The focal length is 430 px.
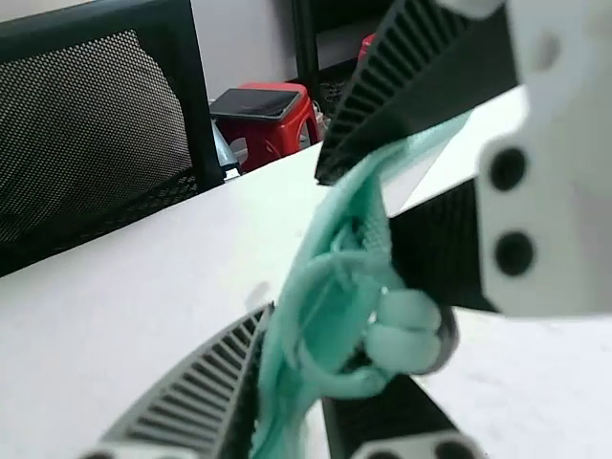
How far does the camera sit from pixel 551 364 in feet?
0.861

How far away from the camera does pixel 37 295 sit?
15.09 inches

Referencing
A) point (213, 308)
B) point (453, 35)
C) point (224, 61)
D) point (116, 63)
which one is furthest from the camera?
point (224, 61)

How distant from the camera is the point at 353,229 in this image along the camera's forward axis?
10.3 centimetres

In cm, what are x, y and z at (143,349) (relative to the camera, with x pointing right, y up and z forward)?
(-12.1, -8.5, 31.9)

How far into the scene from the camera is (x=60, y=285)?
0.388 metres

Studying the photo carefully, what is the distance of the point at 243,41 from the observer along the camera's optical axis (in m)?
2.132

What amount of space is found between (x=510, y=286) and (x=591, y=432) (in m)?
0.230

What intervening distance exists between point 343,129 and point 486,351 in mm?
217

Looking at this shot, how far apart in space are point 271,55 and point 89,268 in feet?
6.672

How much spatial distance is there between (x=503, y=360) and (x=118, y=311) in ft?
0.947

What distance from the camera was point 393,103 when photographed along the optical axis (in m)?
0.095

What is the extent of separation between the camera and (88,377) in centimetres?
30.9

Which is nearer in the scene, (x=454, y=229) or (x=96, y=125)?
(x=454, y=229)

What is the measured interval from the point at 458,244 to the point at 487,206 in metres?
0.012

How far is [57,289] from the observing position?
385 mm

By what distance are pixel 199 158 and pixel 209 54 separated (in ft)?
5.557

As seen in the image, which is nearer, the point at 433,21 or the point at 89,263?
the point at 433,21

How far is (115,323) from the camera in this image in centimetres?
34.3

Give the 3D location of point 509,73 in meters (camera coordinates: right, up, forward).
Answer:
(0.041, 0.032, 0.088)

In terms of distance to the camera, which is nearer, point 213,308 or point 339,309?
point 339,309

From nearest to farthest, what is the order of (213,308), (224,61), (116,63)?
(213,308) < (116,63) < (224,61)

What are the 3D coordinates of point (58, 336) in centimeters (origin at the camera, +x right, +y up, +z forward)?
(-19.7, -8.1, 34.3)
